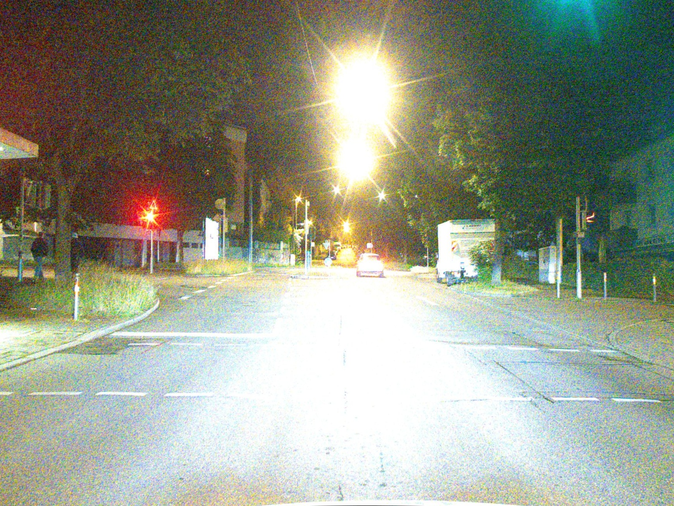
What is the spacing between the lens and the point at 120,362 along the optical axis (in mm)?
9765

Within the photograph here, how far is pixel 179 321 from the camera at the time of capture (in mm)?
15130

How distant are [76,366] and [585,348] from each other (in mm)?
7919

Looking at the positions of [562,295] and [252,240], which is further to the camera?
[252,240]

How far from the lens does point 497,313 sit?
17986 millimetres

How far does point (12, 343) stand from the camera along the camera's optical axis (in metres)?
10.8

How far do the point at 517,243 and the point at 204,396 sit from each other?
50036 millimetres

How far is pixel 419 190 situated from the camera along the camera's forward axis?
43151 millimetres

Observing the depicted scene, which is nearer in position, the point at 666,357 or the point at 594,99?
the point at 666,357

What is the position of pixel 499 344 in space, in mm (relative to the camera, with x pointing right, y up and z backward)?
(2798, -1499, -11643)

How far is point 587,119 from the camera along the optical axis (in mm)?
26228

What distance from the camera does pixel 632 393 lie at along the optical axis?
756cm

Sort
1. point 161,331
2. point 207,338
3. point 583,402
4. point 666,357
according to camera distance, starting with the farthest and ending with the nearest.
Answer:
point 161,331 → point 207,338 → point 666,357 → point 583,402

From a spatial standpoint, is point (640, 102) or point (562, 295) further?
point (640, 102)

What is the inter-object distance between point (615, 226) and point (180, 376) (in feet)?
145

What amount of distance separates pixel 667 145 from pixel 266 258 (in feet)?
138

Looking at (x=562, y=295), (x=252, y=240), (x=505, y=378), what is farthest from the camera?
(x=252, y=240)

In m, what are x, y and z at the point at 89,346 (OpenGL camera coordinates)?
(-4.00, -1.45, -11.19)

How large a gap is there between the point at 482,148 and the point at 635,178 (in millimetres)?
20255

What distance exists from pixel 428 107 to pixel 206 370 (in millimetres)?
35910

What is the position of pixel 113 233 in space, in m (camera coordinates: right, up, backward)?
(-18.62, 1.57, -57.35)

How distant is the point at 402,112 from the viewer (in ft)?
144

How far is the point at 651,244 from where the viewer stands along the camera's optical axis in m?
41.0
